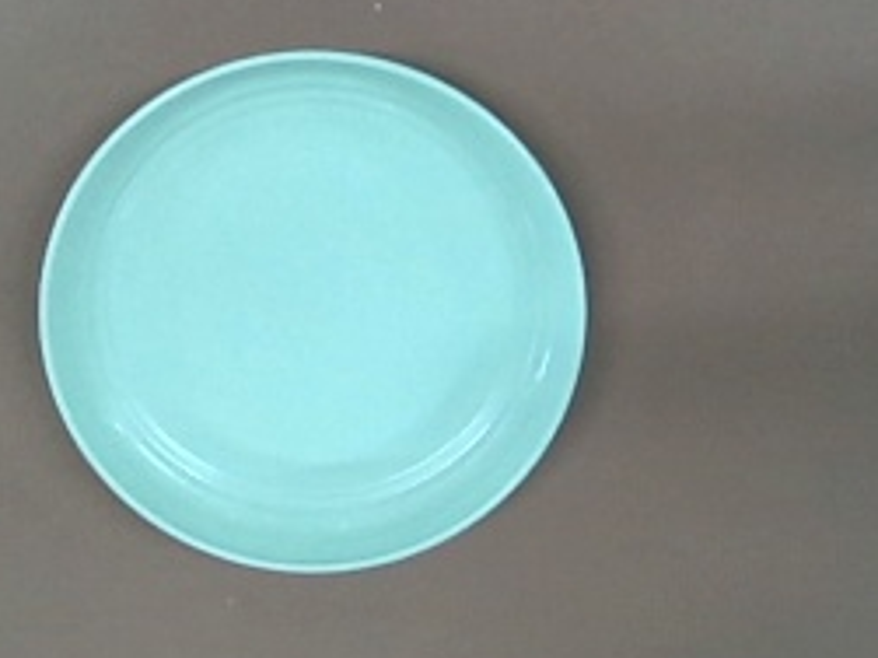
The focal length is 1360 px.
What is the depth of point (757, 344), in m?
0.52
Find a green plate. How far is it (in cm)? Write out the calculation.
Pixel: (313, 309)
Endpoints: (39, 288), (586, 337)
Apparent size = √((586 - 39)² + (337 - 288)²) = 549 px
Actual size ≈ 20.0 cm
Depth = focal length × actual size / apparent size = 1360 × 20.0 / 549 = 49.5 cm
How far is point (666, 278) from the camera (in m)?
0.51
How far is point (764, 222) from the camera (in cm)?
50.8
